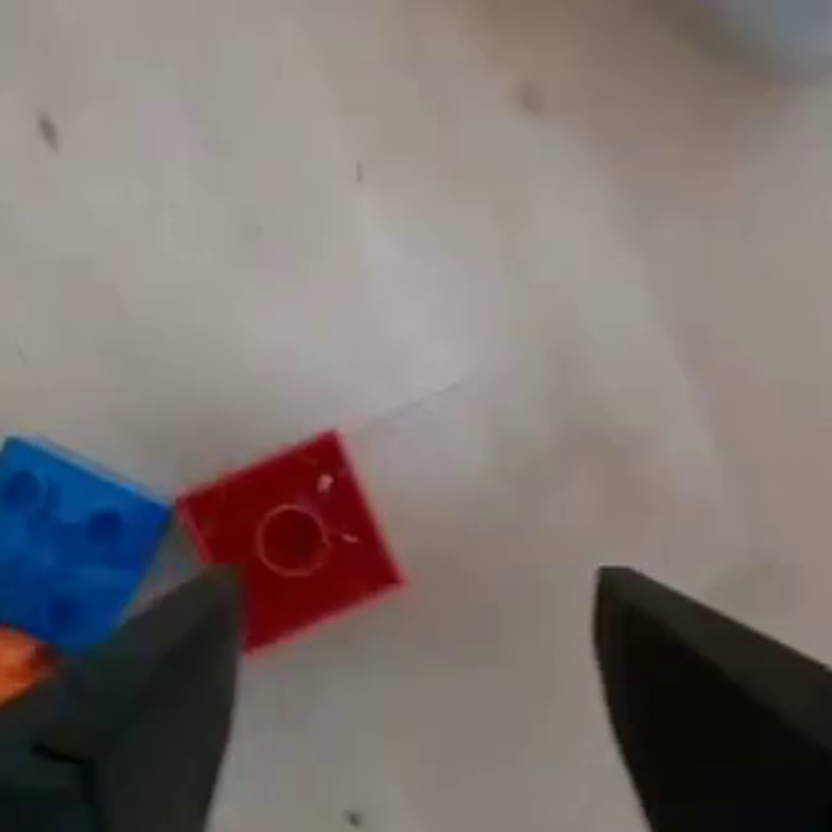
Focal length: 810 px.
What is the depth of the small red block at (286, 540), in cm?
15.1
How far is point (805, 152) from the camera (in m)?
0.179
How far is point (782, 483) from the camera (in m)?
0.178
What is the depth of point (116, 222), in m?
0.169
